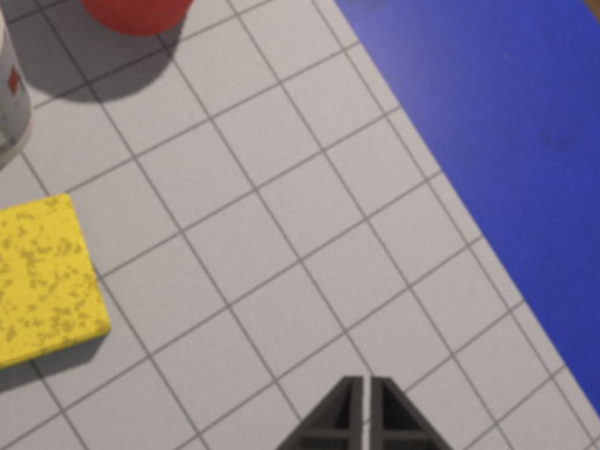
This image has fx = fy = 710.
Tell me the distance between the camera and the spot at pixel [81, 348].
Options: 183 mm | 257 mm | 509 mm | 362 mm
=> 362 mm
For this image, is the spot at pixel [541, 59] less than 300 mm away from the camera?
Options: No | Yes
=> No
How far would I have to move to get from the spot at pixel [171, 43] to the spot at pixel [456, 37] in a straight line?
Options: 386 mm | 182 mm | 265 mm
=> 182 mm
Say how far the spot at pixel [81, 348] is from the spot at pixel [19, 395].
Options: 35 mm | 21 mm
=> 35 mm
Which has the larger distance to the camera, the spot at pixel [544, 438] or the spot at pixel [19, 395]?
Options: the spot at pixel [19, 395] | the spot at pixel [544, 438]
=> the spot at pixel [544, 438]
